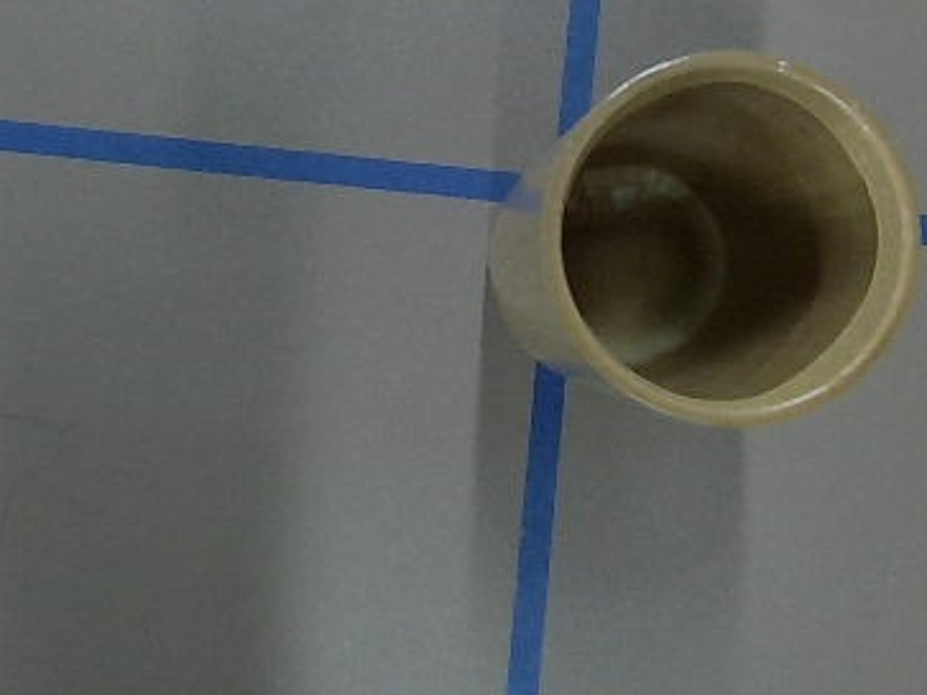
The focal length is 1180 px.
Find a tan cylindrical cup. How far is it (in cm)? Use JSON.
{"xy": [706, 251], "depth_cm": 37.7}
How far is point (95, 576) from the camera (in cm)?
37.1
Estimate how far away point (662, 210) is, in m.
0.38
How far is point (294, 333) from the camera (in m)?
0.38
